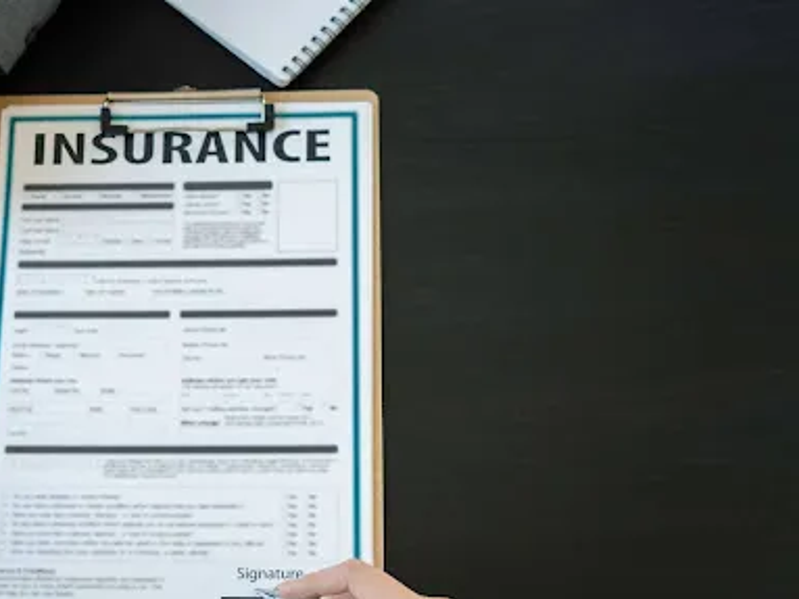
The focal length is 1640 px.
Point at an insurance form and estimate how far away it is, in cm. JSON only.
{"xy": [174, 366], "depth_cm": 95.1}
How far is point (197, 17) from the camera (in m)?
1.014
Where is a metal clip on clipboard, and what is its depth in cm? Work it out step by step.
Pixel: (188, 99)
Opposite edges: (101, 113), (274, 109)
Span in the image = sqrt((274 - 101)^2 + (113 - 109)^2) = 173 px
Actual span ≈ 10.4 cm
Distance = focal length * actual span / span in the image = 1640 * 10.4 / 173 = 98.6 cm
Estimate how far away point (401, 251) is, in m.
0.964
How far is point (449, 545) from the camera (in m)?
0.911
